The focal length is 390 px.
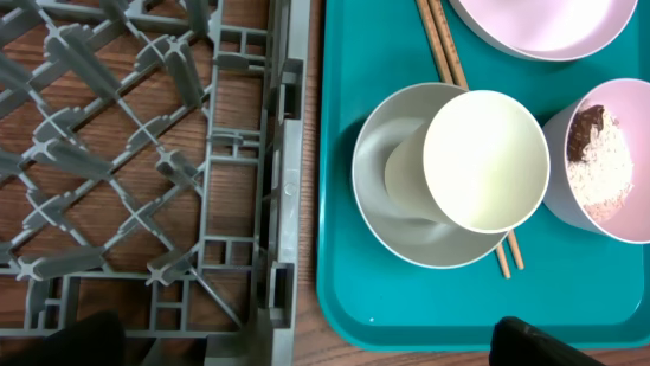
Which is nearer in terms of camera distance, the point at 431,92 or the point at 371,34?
the point at 431,92

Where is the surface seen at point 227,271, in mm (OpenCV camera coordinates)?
(-64, 59, 250)

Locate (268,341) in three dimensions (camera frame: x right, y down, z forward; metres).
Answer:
(-0.026, 0.073, 0.174)

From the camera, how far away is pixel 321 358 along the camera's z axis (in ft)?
0.883

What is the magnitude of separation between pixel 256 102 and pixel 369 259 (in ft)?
0.458

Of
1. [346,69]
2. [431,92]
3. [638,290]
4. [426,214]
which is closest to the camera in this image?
[426,214]

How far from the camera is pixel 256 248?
0.805 feet

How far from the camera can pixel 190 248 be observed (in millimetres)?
250

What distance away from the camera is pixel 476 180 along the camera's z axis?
214 mm

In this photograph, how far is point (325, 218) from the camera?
0.867ft

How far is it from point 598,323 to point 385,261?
0.193 meters

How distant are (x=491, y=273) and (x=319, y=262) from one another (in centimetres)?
14.2

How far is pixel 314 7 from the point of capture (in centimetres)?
28.9

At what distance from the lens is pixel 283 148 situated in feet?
0.571

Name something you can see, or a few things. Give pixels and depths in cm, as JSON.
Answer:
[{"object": "metal bowl", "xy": [379, 206], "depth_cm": 28.3}, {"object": "cup", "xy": [486, 159], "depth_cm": 21.7}]

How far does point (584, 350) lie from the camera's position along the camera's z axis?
31.1 centimetres

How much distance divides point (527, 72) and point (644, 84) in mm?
78

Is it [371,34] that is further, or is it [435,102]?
[371,34]
